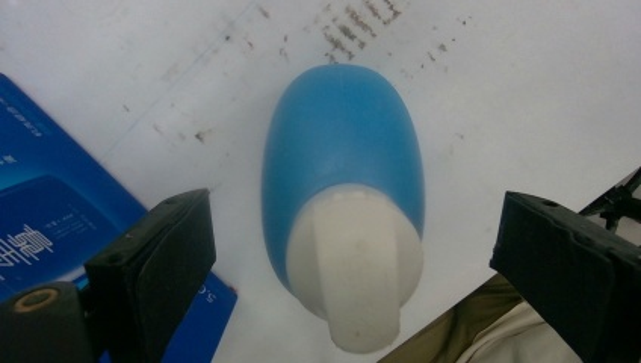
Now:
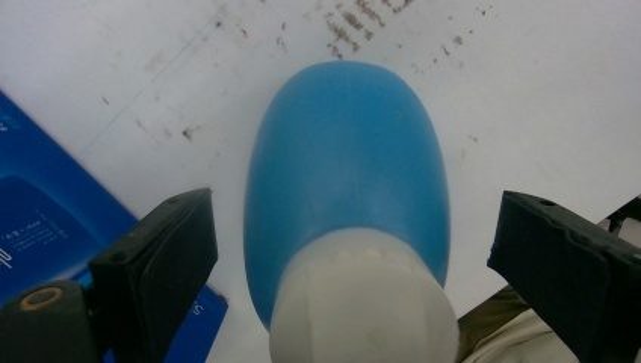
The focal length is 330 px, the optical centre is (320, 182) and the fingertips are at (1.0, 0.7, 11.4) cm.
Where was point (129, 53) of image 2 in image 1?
[147, 65]
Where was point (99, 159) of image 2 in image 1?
[119, 161]
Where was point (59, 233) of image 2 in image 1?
[89, 225]
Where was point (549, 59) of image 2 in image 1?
[525, 63]
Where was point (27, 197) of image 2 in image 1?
[61, 193]
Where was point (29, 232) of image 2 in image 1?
[64, 222]
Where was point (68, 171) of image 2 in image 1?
[93, 172]
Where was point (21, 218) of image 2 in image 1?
[57, 211]
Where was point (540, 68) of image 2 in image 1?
[517, 71]
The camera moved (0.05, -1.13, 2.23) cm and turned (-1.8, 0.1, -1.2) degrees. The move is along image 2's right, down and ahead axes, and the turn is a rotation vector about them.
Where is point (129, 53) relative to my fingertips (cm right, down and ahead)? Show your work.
Match in image 1: (147, 65)
Lens distortion: small
Corrected for the turn = (147, 65) rotated by (1.8, -0.1, 1.2) degrees = (147, 49)
Disparity in x = 147 - 129 = 18 px
Pixels from centre = 147 - 320 = -173 px
Depth = (focal length * move right - pixels from centre * move ahead) / disparity = (330 * 0.05 - (-173) * 2.23) / 18 = (16.5 - (-385.79)) / 18 = 402.29 / 18 = 22.3 cm
Right of the camera ≈ -13.1 cm
Down from the camera ≈ -8.8 cm
From the fingertips = (right, down, depth) - fingertips = (-13.1, -8.8, 22.3) - (1.0, 0.7, 11.4) = (-14.1, -9.5, 10.9) cm
Between the fingers? no
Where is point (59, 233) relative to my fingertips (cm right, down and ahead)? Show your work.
Match in image 1: (89, 225)
Lens distortion: small
Corrected for the turn = (89, 225) rotated by (1.8, -0.1, 1.2) degrees = (88, 210)
Disparity in x = 88 - 59 = 29 px
Pixels from centre = 88 - 320 = -232 px
Depth = (focal length * move right - pixels from centre * move ahead) / disparity = (330 * 0.05 - (-232) * 2.23) / 29 = (16.5 - (-517.36)) / 29 = 533.86 / 29 = 18.4 cm
Right of the camera ≈ -14.8 cm
Down from the camera ≈ 2.9 cm
From the fingertips = (right, down, depth) - fingertips = (-14.8, 2.9, 18.4) - (1.0, 0.7, 11.4) = (-15.8, 2.2, 7.0) cm
Between the fingers? no
